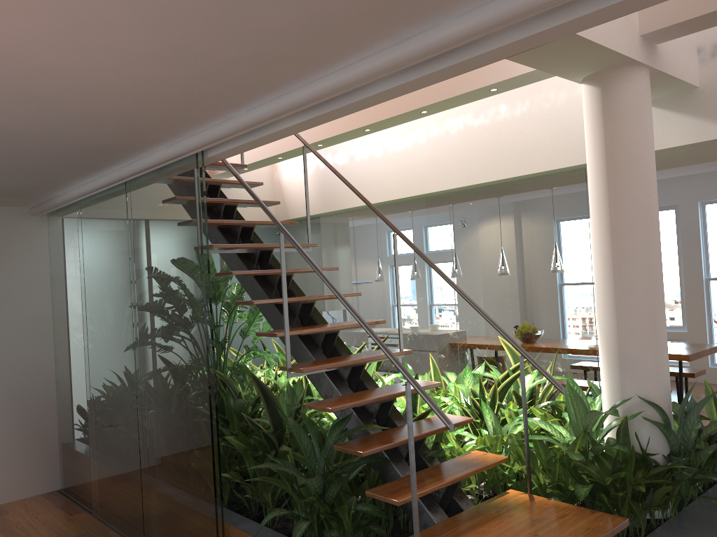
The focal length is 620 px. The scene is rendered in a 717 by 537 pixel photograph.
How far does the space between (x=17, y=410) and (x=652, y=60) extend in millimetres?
5086

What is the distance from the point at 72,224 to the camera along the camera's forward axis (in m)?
4.72

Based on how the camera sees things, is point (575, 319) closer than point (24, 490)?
Yes

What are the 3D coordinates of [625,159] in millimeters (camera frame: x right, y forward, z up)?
(1320, 3068, 541)

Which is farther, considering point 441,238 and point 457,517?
point 441,238

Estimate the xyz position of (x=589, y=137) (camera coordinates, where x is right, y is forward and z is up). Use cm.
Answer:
(119, 321, 68)

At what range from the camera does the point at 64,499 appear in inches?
192

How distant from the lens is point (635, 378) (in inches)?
120

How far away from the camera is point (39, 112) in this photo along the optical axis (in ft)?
8.22

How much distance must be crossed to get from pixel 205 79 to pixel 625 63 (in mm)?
2055

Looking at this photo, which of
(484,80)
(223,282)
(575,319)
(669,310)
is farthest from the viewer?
(669,310)

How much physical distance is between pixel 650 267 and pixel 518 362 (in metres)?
1.28

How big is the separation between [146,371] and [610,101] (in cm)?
297

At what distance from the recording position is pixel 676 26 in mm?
2946

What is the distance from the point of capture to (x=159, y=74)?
7.05 ft

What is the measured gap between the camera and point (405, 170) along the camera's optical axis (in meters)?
5.27

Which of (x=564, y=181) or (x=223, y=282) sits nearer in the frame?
(x=564, y=181)

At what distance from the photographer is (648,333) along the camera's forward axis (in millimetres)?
3049

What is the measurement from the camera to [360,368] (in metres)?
3.30

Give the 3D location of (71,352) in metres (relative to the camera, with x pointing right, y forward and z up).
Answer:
(-2.24, 4.84, -0.65)

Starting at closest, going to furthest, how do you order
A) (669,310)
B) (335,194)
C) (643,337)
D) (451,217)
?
1. (643,337)
2. (451,217)
3. (335,194)
4. (669,310)

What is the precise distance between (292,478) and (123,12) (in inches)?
89.8

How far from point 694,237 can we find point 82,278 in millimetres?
7256
